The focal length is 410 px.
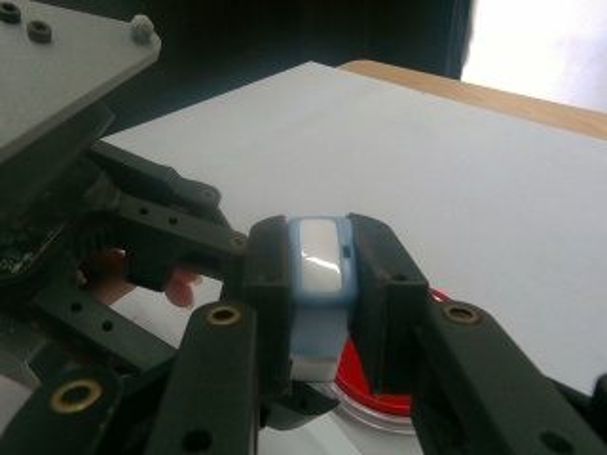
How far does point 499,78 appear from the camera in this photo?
149.7 centimetres

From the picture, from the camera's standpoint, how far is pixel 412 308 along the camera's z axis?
0.09 meters

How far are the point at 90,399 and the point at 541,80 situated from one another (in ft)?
5.50

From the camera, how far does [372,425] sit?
18.3 cm

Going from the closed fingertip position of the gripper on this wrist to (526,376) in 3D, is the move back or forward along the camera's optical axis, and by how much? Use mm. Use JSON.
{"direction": "back", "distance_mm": 43}

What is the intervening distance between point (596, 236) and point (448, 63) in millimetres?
1144

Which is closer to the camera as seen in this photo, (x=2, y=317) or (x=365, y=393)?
(x=2, y=317)

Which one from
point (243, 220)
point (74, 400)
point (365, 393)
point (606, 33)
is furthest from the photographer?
point (606, 33)

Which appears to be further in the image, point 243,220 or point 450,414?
point 243,220

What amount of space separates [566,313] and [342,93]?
34.2 cm

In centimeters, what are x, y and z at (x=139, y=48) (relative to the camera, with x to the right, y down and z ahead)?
(-3.3, -3.6, 8.0)

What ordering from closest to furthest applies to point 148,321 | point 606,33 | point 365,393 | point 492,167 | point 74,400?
1. point 74,400
2. point 365,393
3. point 148,321
4. point 492,167
5. point 606,33

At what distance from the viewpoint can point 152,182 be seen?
0.13 m

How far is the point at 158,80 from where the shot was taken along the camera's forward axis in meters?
1.04

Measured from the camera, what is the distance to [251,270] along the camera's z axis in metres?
0.09

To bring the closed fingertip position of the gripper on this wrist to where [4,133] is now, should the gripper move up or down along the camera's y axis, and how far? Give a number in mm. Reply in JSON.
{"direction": "up", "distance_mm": 20}

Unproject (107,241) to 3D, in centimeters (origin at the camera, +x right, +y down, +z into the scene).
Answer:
(-6.1, 0.4, 12.4)

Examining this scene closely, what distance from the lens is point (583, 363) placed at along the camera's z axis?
0.654 feet

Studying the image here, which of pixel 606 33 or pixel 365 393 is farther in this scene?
pixel 606 33

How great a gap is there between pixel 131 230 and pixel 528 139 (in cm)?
35.3

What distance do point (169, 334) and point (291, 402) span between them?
13.5 cm

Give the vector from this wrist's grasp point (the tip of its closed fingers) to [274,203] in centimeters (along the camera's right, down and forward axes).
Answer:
(-2.6, -2.5, 21.1)

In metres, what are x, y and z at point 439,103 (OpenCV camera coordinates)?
(0.140, -0.129, 0.437)

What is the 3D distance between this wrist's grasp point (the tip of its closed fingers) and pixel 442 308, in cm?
3.8

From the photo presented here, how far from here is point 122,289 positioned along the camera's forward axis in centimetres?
16.8

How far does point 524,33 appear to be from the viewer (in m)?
1.37

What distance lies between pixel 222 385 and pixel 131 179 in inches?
3.51
